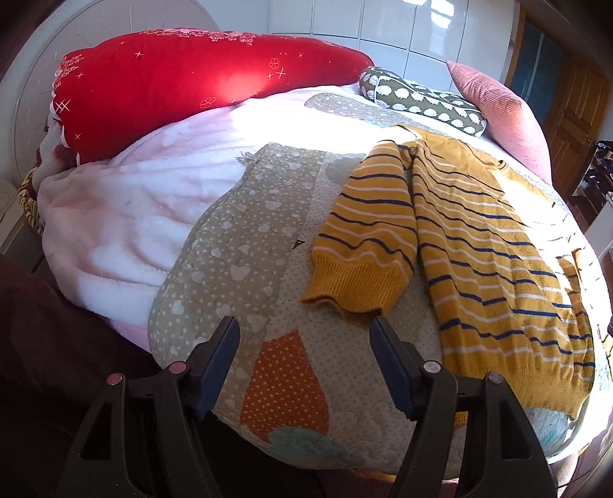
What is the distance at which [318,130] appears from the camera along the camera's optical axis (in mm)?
377

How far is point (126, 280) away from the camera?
0.168m

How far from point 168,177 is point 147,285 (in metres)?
0.188

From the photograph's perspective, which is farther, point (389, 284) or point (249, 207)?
point (249, 207)

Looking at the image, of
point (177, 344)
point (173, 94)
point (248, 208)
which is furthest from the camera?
point (173, 94)

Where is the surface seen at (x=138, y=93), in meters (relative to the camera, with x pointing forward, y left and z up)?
(0.278, 0.314, 0.311)

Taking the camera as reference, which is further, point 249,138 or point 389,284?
point 249,138

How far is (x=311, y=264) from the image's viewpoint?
0.198 m

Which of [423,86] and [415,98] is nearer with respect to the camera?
[415,98]

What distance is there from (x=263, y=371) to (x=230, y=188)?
21.2 cm

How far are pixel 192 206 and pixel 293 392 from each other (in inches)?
8.91

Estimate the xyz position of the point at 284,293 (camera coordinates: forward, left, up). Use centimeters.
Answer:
(18.0, 1.5, -2.7)

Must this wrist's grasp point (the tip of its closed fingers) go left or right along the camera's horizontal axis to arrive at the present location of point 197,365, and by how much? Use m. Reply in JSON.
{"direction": "left", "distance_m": 0.039}

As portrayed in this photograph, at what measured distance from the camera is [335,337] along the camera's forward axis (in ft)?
0.536

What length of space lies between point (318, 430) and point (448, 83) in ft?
7.688

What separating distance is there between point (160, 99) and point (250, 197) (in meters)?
0.344

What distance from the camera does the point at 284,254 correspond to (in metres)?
0.205

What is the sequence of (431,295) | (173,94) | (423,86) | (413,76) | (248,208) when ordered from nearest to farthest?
(431,295) → (248,208) → (173,94) → (423,86) → (413,76)

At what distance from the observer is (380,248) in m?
0.196

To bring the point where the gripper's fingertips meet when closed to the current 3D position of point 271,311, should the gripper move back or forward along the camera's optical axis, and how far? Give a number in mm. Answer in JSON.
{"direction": "forward", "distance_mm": 41}

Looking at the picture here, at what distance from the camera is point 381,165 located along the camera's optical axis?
275 mm

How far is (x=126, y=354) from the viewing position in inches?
6.35

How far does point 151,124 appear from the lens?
0.357 meters

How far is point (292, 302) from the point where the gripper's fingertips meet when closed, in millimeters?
46

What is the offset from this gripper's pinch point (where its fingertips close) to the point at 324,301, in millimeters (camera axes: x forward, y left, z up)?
(46, -15, 2)

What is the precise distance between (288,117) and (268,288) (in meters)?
0.379

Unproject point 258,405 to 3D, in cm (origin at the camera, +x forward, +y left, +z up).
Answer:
(13.9, 3.2, -10.3)
